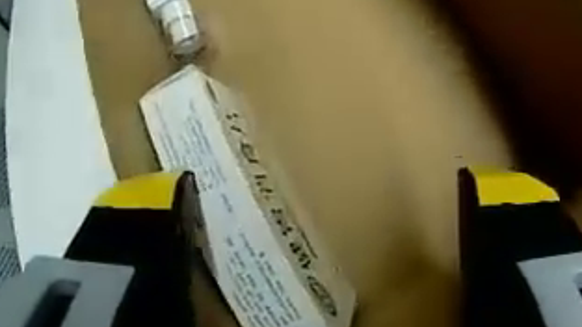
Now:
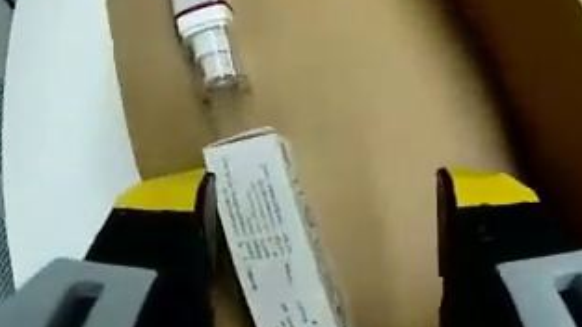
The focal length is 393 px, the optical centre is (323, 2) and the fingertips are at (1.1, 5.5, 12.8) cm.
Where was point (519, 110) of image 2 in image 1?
[485, 39]
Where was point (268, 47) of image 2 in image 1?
[235, 14]
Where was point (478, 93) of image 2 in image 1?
[442, 31]
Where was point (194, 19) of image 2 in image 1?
out of view
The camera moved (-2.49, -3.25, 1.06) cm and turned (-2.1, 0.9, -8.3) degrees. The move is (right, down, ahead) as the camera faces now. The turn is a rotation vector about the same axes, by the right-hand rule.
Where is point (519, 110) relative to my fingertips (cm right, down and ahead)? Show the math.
In image 1: (485, 39)
Lens distortion: too large to triangulate
Estimated depth ≈ 16.9 cm
Right of the camera ≈ 9.6 cm
Down from the camera ≈ 5.3 cm
From the fingertips = (right, down, depth) − fingertips = (9.6, 5.3, 16.9) − (1.1, 5.5, 12.8) = (8.5, -0.2, 4.1) cm
Would the fingertips close on that exact spot? no
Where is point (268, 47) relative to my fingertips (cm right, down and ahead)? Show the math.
In image 1: (235, 14)
Lens distortion: small
Without the rotation = (235, 14) rotated by (2.1, -0.9, 8.3) degrees = (229, -14)
Shift in y = -14 − 47 = -61 px
Pixels from centre = -14 − 2 = -16 px
Depth = (focal length × move down − pixels from centre × move ahead) ÷ shift = (393 × (-3.25) − (-16) × 1.06) ÷ (-61) = (-1277.25 − (-16.96)) ÷ (-61) = -1260.29 ÷ (-61) = 20.7 cm
Right of the camera = (x − centre x) × depth ÷ focal length = (268 − 323) × 20.7 ÷ 393 = -2.9 cm
Down from the camera = (y − centre y) × depth ÷ focal length = (47 − 2) × 20.7 ÷ 393 = 2.4 cm
From the fingertips = (right, down, depth) − fingertips = (-2.9, 2.4, 20.7) − (1.1, 5.5, 12.8) = (-4.0, -3.1, 7.9) cm
Would the fingertips close on that exact spot? no
